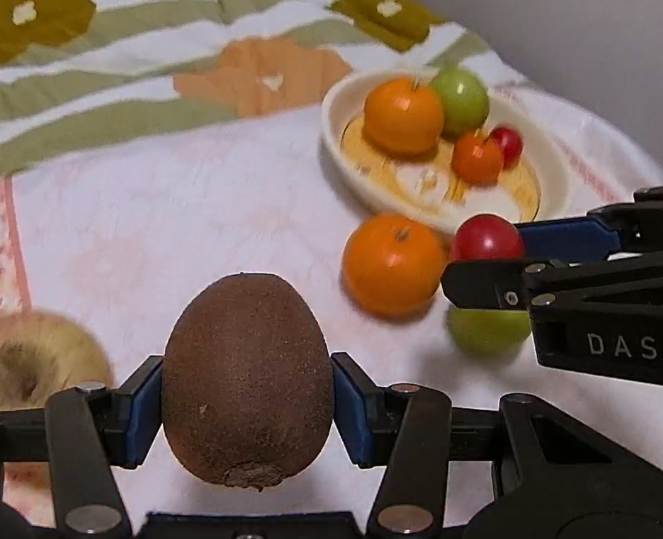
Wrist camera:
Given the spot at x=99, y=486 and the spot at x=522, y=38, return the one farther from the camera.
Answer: The spot at x=522, y=38, by depth.
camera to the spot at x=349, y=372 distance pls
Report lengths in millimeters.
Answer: About 133 mm from the camera.
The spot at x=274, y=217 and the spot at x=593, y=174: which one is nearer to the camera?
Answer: Should be the spot at x=274, y=217.
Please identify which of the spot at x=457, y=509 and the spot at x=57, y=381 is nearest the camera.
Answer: The spot at x=57, y=381 is closer to the camera.
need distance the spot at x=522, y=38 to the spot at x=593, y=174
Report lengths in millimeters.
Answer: roughly 775 mm
